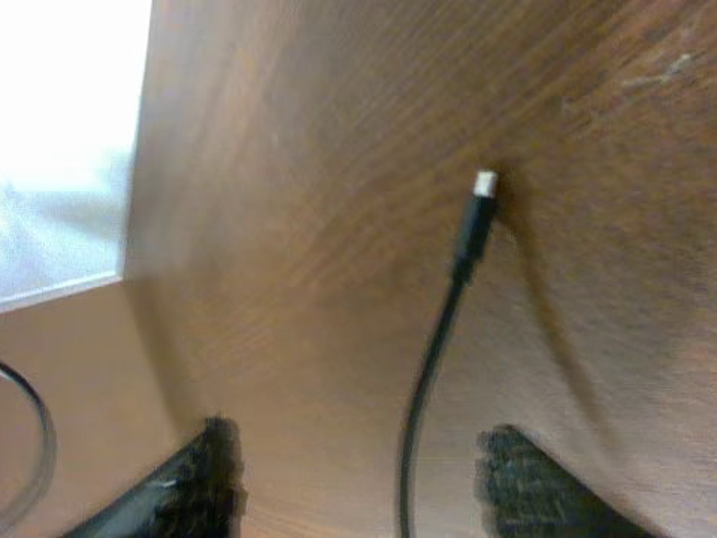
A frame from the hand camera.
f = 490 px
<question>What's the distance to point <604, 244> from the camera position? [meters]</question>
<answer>About 0.118 meters</answer>
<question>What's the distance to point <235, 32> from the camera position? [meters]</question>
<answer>About 0.257 meters</answer>
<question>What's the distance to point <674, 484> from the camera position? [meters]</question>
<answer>About 0.119 meters</answer>
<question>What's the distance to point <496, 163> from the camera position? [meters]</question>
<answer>About 0.139 meters</answer>
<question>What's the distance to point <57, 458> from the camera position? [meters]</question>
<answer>About 0.799 meters</answer>
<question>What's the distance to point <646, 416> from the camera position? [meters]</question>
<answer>About 0.121 meters</answer>
